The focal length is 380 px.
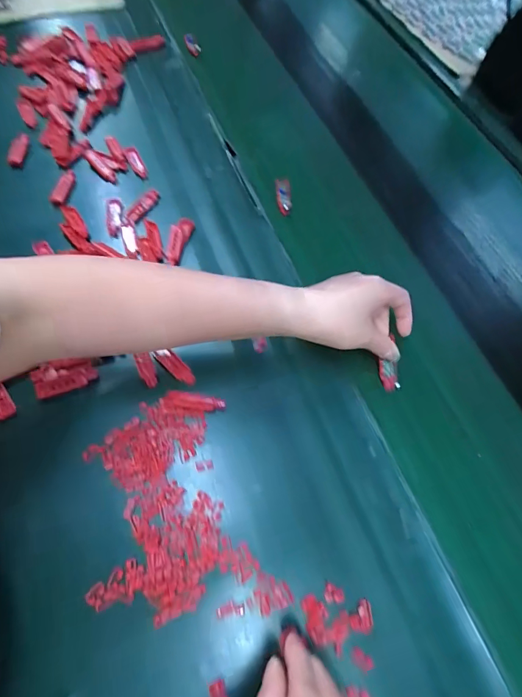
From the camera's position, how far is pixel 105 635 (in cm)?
28.7

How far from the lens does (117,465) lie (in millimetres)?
327

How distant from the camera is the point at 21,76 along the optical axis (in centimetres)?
57.4

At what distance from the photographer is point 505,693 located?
0.279 meters

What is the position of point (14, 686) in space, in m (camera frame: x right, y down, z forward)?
(-0.171, 0.235, 0.260)

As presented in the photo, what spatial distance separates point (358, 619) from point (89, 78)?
2.469 ft

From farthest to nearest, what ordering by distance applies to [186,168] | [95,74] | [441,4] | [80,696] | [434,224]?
[434,224] > [441,4] > [95,74] > [186,168] > [80,696]

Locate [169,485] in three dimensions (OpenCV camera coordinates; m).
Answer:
(-0.079, 0.118, 0.324)

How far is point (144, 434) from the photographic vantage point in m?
0.338

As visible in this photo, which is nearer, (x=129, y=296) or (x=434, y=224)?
(x=129, y=296)

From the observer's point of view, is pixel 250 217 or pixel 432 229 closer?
pixel 250 217

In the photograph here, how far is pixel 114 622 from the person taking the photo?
29.2 cm

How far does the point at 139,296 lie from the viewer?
10.82 inches

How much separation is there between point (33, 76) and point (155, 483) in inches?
24.78

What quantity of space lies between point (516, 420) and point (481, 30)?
782 millimetres

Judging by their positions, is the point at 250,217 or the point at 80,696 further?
the point at 250,217

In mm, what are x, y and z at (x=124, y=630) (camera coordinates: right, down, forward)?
(-106, 218, 291)

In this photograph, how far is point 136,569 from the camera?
295mm

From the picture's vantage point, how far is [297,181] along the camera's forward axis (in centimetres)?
87.6

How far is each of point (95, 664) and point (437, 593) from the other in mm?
267

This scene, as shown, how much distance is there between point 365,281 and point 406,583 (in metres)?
0.257

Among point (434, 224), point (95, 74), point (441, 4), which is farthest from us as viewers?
point (434, 224)

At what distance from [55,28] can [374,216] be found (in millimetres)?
770
